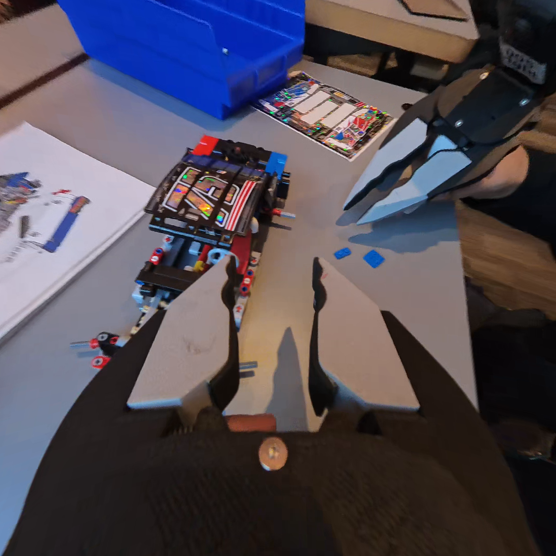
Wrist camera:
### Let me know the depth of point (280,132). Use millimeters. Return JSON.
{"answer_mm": 354}

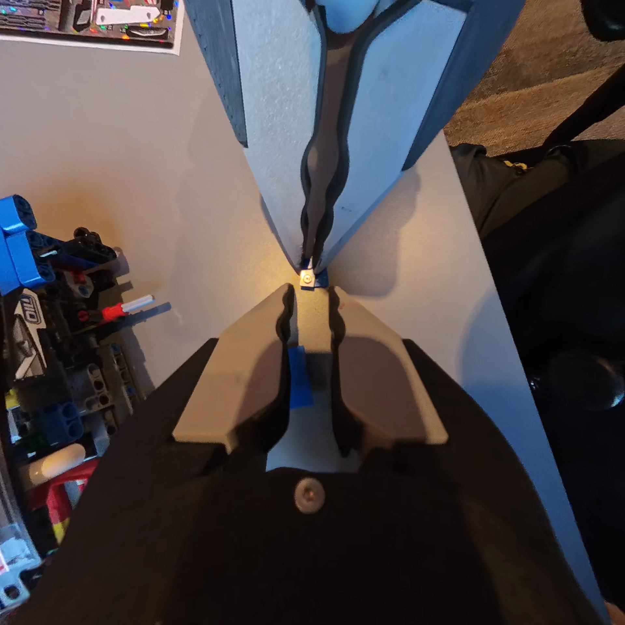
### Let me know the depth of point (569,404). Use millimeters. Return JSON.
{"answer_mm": 137}

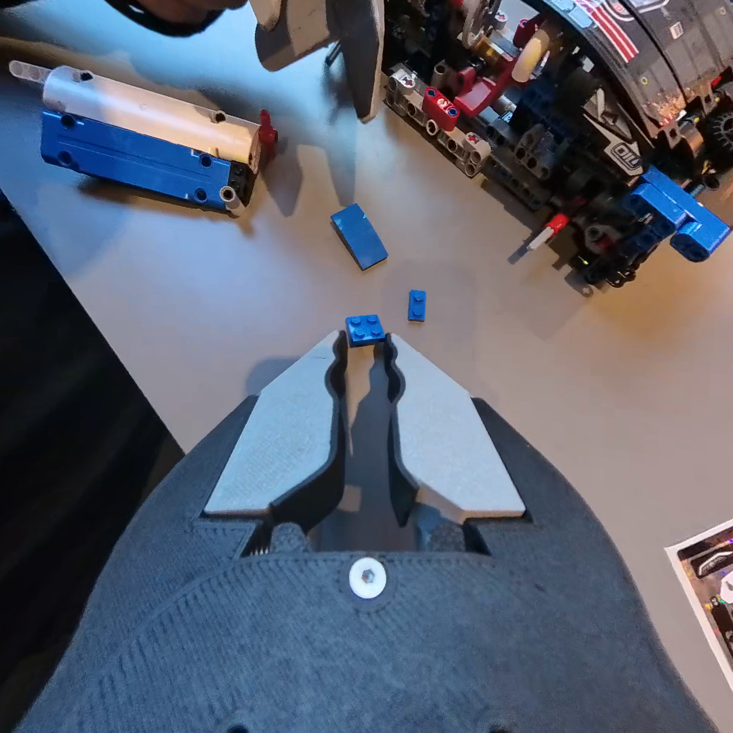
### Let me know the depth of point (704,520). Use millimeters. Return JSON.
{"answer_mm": 144}

